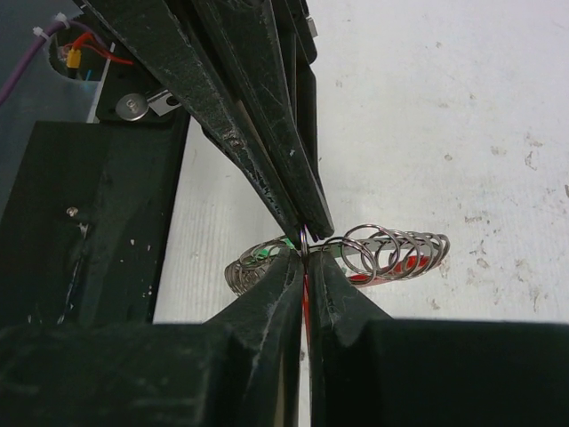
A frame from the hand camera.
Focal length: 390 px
1. Compute the depth of the spot at pixel [236, 52] in camera coordinates.
1. 23 centimeters
2. 11 centimeters
3. 6 centimeters
4. 3 centimeters
2. 11 centimeters
2. From the spot at pixel [252, 205], how far is the spot at pixel [484, 232]?
1. 73 centimeters
2. 20 centimeters
3. 38 centimeters
4. 10 centimeters
2. 20 centimeters
3. quick q: the spot at pixel [346, 193] under 24 centimeters from the cam?
1. Yes
2. No
2. No
4. Is the spot at pixel [533, 77] or the spot at pixel [484, 232] the nearer one?
1. the spot at pixel [533, 77]
2. the spot at pixel [484, 232]
2. the spot at pixel [484, 232]
5. In terms of distance to the camera, which is greater: the spot at pixel [252, 205] or the spot at pixel [358, 39]?
1. the spot at pixel [358, 39]
2. the spot at pixel [252, 205]
1. the spot at pixel [358, 39]
6. Estimate how far from the lens the spot at pixel [482, 307] is.
1. 56 centimeters
2. 206 centimeters
3. 29 centimeters
4. 107 centimeters
3. 29 centimeters
